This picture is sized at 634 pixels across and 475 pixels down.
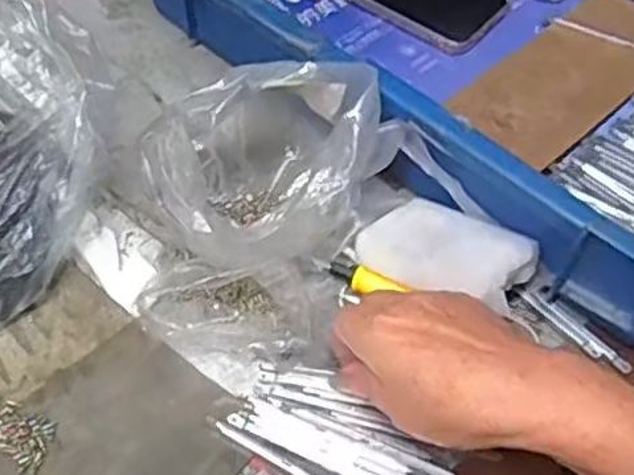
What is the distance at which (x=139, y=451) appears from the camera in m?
0.383

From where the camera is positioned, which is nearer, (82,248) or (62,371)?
(62,371)

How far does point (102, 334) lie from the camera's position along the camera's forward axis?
41.7 centimetres

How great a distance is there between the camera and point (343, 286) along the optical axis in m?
0.451

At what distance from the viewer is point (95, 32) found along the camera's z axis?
561 mm

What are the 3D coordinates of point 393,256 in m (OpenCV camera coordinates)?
(0.039, 0.010, 0.425)

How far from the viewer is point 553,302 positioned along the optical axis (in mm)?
451

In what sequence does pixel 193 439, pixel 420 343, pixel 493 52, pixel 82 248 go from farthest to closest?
1. pixel 493 52
2. pixel 82 248
3. pixel 193 439
4. pixel 420 343

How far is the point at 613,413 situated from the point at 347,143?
0.191 metres

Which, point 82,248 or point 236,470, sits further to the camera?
point 82,248

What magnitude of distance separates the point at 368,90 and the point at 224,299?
0.443 ft

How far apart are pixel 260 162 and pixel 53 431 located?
7.80 inches

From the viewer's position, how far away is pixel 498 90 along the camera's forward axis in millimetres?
541

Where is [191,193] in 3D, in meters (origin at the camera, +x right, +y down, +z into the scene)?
(-0.063, -0.021, 0.402)

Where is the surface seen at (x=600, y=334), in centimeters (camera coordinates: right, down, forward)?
(15.1, 5.3, 44.2)

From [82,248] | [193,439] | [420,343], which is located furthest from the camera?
[82,248]

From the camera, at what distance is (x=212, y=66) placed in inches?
21.96

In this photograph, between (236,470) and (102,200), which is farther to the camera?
(102,200)

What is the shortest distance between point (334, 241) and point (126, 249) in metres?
0.119

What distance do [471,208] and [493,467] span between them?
0.471ft

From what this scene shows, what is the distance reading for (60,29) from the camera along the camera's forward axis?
1.424 ft

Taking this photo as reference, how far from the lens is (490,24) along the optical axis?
593 millimetres

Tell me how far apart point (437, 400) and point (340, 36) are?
318mm
